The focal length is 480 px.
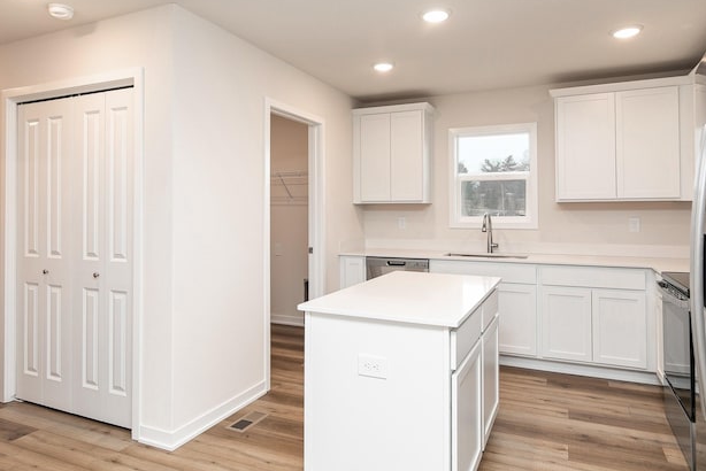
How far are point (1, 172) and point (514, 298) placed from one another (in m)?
3.92

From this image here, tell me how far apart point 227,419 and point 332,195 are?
2193mm

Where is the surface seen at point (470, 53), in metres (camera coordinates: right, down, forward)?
(0.87, -1.34, 3.52)

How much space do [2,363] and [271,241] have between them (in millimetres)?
2910

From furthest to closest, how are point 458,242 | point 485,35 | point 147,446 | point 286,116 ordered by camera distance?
point 458,242, point 286,116, point 485,35, point 147,446

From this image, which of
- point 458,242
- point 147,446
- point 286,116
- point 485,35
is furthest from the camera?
point 458,242

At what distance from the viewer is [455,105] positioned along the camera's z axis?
472 cm

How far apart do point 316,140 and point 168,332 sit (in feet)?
7.24

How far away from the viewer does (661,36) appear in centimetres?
319

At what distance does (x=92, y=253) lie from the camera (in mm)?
2931

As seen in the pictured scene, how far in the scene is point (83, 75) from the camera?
2888mm

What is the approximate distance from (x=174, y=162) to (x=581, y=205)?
11.2ft

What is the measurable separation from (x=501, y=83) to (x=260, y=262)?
2704mm

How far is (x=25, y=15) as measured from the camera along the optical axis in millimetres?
2753

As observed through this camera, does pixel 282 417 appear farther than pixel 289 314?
No

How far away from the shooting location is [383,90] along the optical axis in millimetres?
4581

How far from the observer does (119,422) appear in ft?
9.32

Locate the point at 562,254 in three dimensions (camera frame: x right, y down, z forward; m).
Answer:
(1.88, 0.17, 4.28)

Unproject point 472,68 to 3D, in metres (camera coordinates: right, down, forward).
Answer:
(0.97, -1.36, 3.88)

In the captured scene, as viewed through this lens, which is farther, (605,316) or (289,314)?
(289,314)

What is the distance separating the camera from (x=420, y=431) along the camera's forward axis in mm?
1795

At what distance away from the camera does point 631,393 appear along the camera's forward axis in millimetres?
3422

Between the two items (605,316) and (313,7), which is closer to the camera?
(313,7)
